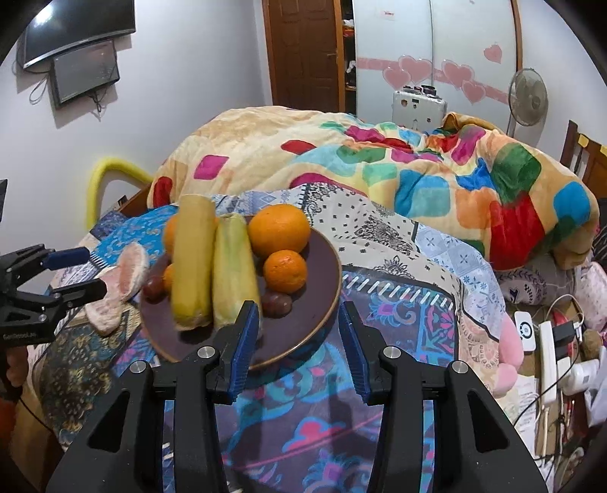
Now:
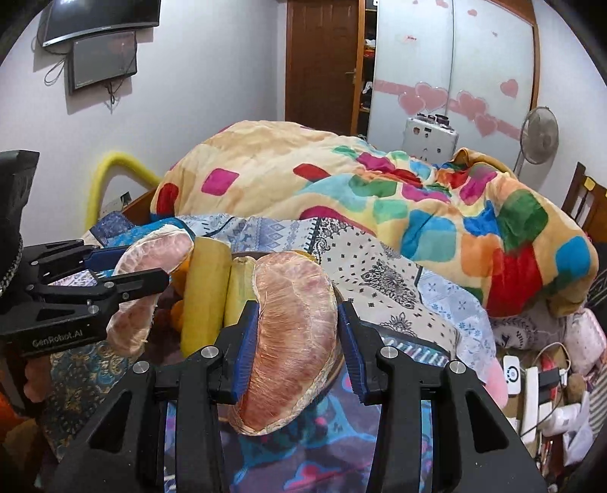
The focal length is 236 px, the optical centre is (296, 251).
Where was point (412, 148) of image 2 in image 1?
[402, 120]
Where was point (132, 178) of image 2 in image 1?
[128, 181]
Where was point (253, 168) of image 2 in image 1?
[242, 150]
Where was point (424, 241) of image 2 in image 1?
[417, 198]
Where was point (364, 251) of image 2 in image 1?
[356, 211]
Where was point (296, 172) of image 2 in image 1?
[283, 148]
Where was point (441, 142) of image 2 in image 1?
[430, 112]
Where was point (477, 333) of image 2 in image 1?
[483, 287]
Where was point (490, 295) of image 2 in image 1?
[491, 247]
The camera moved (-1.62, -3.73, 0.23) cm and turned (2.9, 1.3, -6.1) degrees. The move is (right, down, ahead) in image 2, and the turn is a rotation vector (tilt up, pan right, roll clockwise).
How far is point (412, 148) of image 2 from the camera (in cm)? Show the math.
Same point in image 1: (402, 120)
Lens distortion: too large to triangulate
Estimated depth ≈ 133.1 cm
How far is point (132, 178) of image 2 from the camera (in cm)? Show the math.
Same point in image 1: (128, 181)
Lens distortion: too large to triangulate
Estimated depth ≈ 109.3 cm
